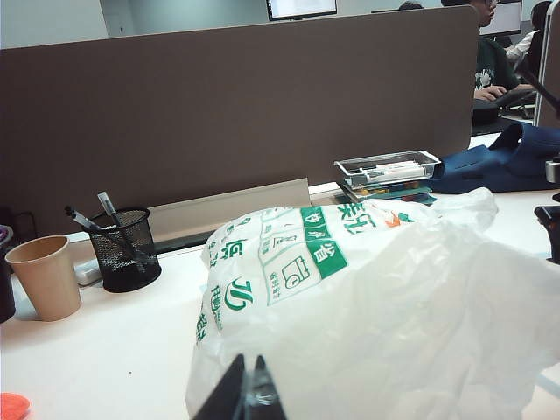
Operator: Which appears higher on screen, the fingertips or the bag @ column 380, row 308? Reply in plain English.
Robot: In the photo, the bag @ column 380, row 308 appears higher than the fingertips.
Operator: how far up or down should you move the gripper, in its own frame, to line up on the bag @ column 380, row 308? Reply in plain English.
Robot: Move the gripper 11.0 centimetres down.
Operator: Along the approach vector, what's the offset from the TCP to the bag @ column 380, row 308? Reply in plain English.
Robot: Roughly 14.1 centimetres.
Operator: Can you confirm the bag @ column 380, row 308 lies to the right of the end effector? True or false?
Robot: True
